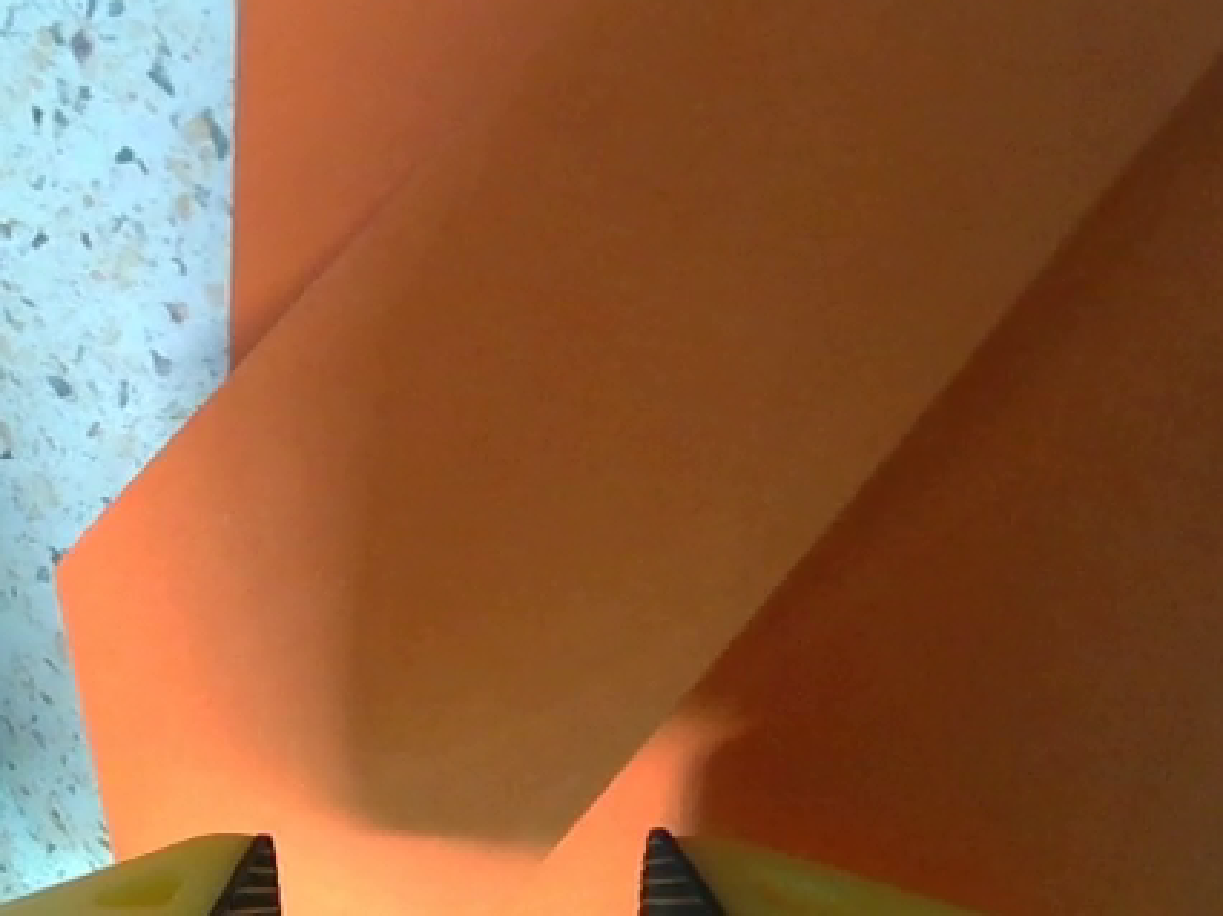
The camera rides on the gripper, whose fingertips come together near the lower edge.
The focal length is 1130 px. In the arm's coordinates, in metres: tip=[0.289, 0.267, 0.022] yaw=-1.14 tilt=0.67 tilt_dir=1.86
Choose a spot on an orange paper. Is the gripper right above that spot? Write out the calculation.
Orange paper: at (610, 360)
Spot straight below the gripper: (486, 870)
Error right in the image ≈ 0.011 m
Error up in the image ≈ 0.047 m
Image right, in the arm's axes = (cos(yaw), sin(yaw)) = (cos(-1.14), sin(-1.14)) = (0.418, -0.909)
Image up, in the arm's axes = (-sin(yaw), cos(yaw)) = (0.909, 0.418)
Move = error right * image right + error up * image up = 0.011 * (0.418, -0.909) + 0.047 * (0.909, 0.418) = (0.047, 0.010) m
New position = tip + move = (0.289, 0.267) + (0.047, 0.010) = (0.336, 0.277) m
Distance to move = sqrt(0.047^2 + 0.010^2) = 0.048 m
Lined up (within 0.02 m)? 0.048 >= 0.02, so no
